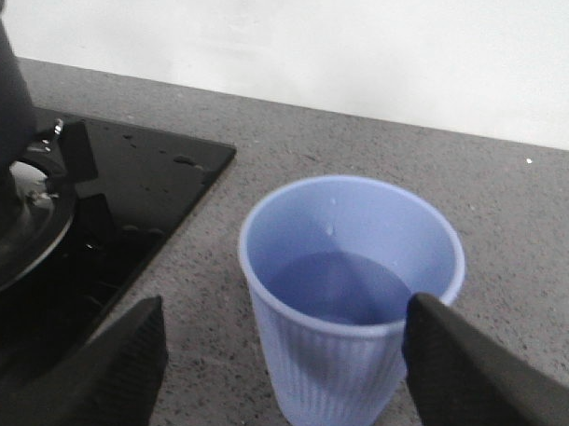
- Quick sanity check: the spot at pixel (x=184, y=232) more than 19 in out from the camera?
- Nope
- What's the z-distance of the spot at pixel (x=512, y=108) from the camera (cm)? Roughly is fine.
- ~41 cm
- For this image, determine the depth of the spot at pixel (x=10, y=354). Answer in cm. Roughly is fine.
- ~25 cm
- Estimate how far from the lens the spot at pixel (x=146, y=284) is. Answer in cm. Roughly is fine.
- ~29 cm
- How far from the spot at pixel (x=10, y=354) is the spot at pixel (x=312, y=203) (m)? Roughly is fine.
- ~0.18 m
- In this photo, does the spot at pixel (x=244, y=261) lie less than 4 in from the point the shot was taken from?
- Nope
